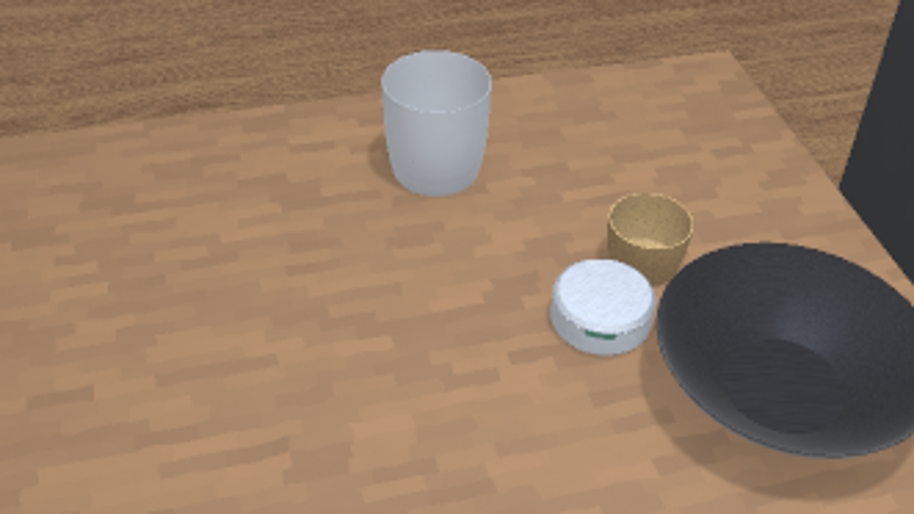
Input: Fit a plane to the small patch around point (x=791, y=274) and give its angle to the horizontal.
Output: 45°
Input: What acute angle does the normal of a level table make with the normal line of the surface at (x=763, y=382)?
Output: 0°
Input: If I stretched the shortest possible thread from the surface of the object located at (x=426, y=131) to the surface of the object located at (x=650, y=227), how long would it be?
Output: 6 inches
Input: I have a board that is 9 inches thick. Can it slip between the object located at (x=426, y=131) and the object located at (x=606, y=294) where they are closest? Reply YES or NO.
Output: NO
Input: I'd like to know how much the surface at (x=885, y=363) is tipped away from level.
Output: 39°
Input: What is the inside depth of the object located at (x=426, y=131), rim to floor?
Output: 4 inches
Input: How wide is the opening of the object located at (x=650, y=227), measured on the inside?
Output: 3 inches
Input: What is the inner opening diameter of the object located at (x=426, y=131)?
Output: 4 inches
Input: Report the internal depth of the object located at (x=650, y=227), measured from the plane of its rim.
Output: 2 inches
